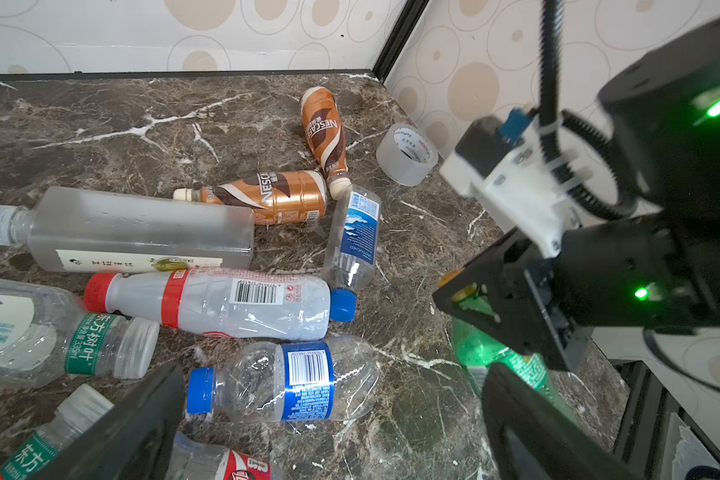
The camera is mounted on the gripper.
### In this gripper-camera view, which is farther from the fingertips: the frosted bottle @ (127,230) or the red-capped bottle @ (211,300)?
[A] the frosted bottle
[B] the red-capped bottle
A

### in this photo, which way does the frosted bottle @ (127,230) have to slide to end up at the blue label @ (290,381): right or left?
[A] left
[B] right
B

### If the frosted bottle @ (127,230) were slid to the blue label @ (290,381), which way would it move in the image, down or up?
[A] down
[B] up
A

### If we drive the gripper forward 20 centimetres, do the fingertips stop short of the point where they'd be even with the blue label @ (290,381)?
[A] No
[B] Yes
A

